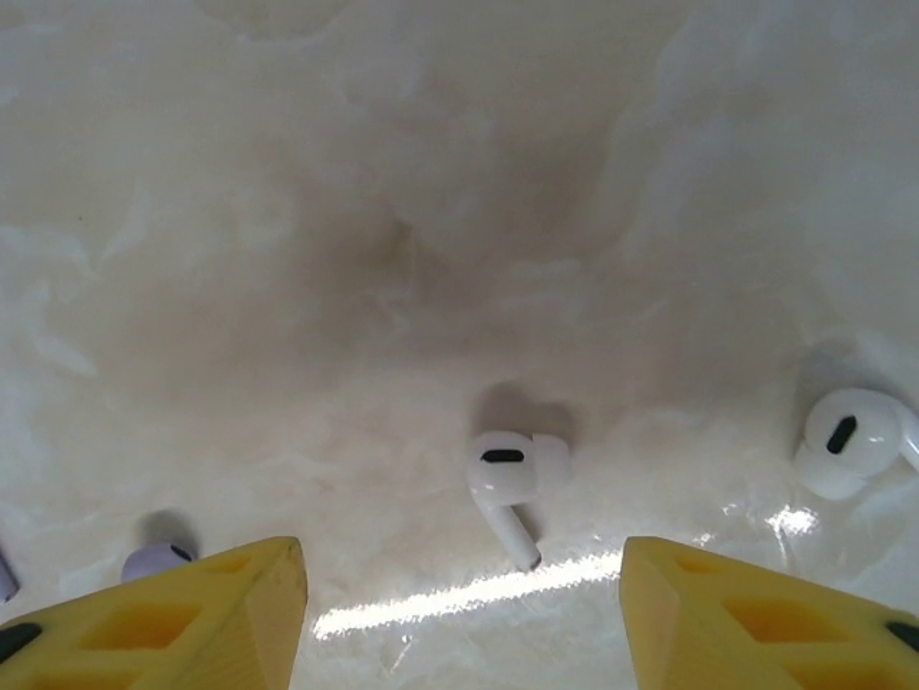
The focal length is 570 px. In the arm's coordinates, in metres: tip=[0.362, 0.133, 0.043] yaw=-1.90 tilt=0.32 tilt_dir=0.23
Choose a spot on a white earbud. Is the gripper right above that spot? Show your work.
White earbud: pixel (510, 477)
Spot straight below the gripper: (481, 505)
Offset right in the picture: about 0.006 m
Offset up in the picture: about 0.006 m
Picture right, in the arm's axes = (cos(yaw), sin(yaw)) = (cos(-1.90), sin(-1.90)) = (-0.323, -0.946)
Picture up, in the arm's axes = (-sin(yaw), cos(yaw)) = (0.946, -0.323)
Move = offset right * picture right + offset up * picture up = 0.006 * (-0.323, -0.946) + 0.006 * (0.946, -0.323) = (0.004, -0.008) m
Goal = tip + move = (0.362, 0.133) + (0.004, -0.008) = (0.366, 0.125) m
Length of the move = sqrt(0.004^2 + (-0.008)^2) = 0.009 m
Lined up (within 0.02 m)? 0.009 < 0.02, so yes
